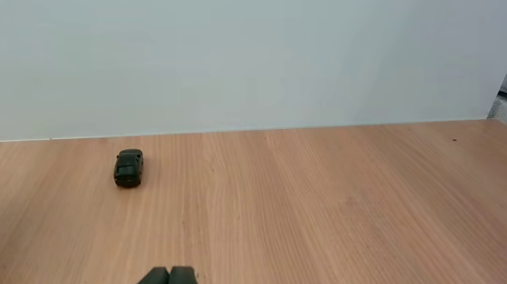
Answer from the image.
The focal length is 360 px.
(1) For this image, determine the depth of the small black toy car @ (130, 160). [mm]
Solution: 392
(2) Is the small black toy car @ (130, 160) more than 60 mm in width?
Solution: No.
